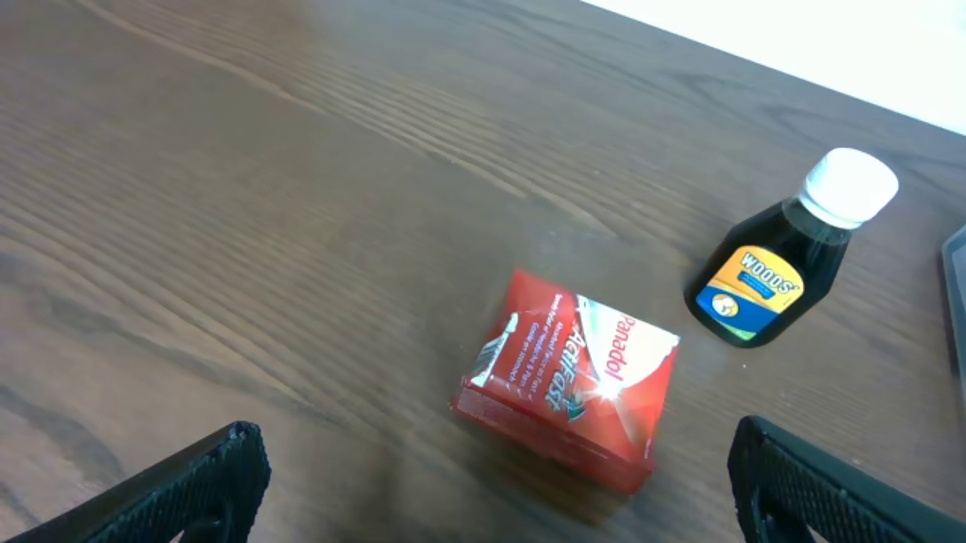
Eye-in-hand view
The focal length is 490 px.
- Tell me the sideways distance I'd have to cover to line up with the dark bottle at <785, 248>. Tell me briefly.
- Approximately 13.8 cm right.
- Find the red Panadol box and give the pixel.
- <566, 376>
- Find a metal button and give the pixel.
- There isn't a metal button in this view.
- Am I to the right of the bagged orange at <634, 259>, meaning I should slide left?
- I don't see the bagged orange anywhere in the frame.
